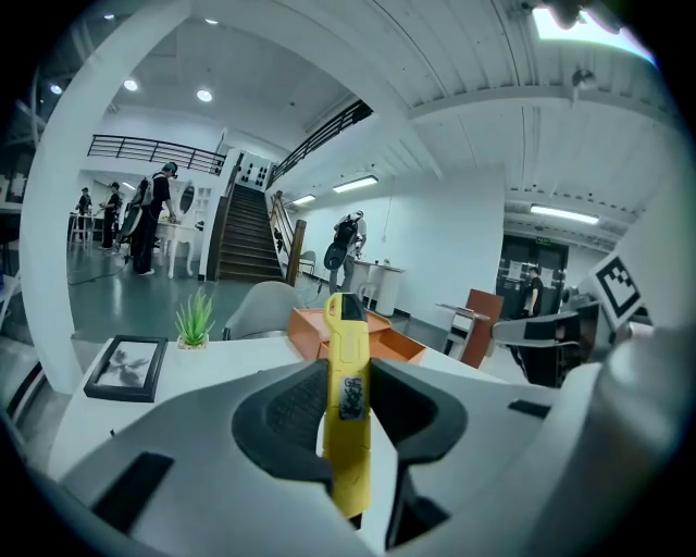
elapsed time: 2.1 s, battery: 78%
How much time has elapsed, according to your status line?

The elapsed time is 2.1 seconds.

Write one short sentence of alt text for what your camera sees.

A gripper holds a utility knife upright above a table, with people and a staircase in the background.

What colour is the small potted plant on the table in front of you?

Green

How much distance separates the camera from the knife at (x=349, y=413), in m?

0.08

how far away is the point at (x=202, y=329) from the camera in this shot
Give it in m.

0.21

Checking: how far is the point at (x=331, y=198) from my camera right now, in m?

4.52

Which is the more distant of the point at (x=203, y=293) and the point at (x=439, y=356)?

point at (x=203, y=293)

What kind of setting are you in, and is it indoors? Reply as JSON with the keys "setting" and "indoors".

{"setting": "large open room with a staircase and several work tables", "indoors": true}

